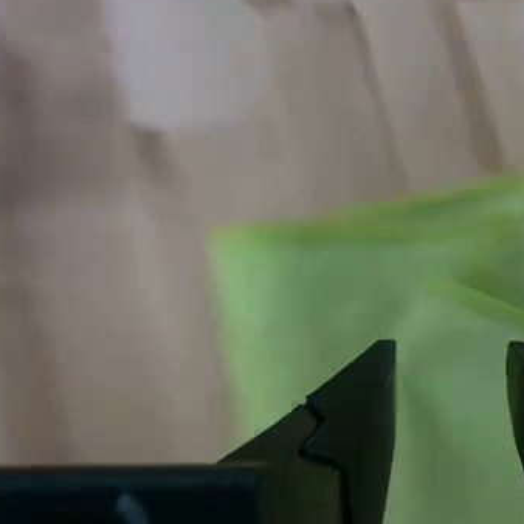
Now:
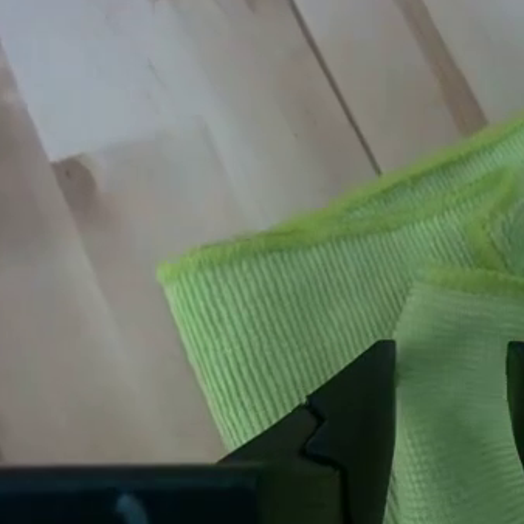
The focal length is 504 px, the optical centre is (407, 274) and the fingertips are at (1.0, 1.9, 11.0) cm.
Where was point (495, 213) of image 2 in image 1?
[496, 246]
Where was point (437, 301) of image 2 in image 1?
[438, 311]
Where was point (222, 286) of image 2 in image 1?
[262, 263]
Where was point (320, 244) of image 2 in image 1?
[348, 243]
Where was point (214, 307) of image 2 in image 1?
[252, 281]
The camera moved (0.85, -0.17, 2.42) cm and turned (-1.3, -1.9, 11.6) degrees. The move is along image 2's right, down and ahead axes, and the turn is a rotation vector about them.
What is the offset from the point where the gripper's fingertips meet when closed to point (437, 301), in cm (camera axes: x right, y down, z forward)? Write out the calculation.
In image 1: (438, 311)
Lens distortion: small
Without the rotation = (438, 311) rotated by (1.3, 1.9, -11.6) degrees = (460, 291)
Parallax in x = 460 − 437 = 23 px
Pixels from centre = 460 − 407 = 53 px
Depth = (focal length × move right − pixels from centre × move ahead) ÷ parallax = (504 × 0.85 − 53 × 2.42) ÷ 23 = (428.4 − 128.26) ÷ 23 = 300.14 ÷ 23 = 13.0 cm
Right of the camera = (x − centre x) × depth ÷ focal length = (437 − 407) × 13.0 ÷ 504 = 0.8 cm
Down from the camera = (y − centre y) × depth ÷ focal length = (301 − 274) × 13.0 ÷ 504 = 0.7 cm
From the fingertips = (right, down, depth) − fingertips = (0.8, 0.7, 13.0) − (1.0, 1.9, 11.0) = (-0.2, -1.2, 2.0) cm
If I closed now, would that point be between the fingertips? no
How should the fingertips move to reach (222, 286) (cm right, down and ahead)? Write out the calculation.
In image 1: (262, 263)
Lens distortion: small
Without the rotation = (262, 263) rotated by (1.3, 1.9, -11.6) degrees = (279, 279)
Parallax in x = 279 − 222 = 57 px
Pixels from centre = 279 − 407 = -128 px
Depth = (focal length × move right − pixels from centre × move ahead) ÷ parallax = (504 × 0.85 − (-128) × 2.42) ÷ 57 = (428.4 − (-309.76)) ÷ 57 = 738.16 ÷ 57 = 13.0 cm
Right of the camera = (x − centre x) × depth ÷ focal length = (222 − 407) × 13.0 ÷ 504 = -4.8 cm
Down from the camera = (y − centre y) × depth ÷ focal length = (286 − 274) × 13.0 ÷ 504 = 0.3 cm
From the fingertips = (right, down, depth) − fingertips = (-4.8, 0.3, 13.0) − (1.0, 1.9, 11.0) = (-5.8, -1.6, 2.0) cm
If I closed now, would that point be between the fingertips? no
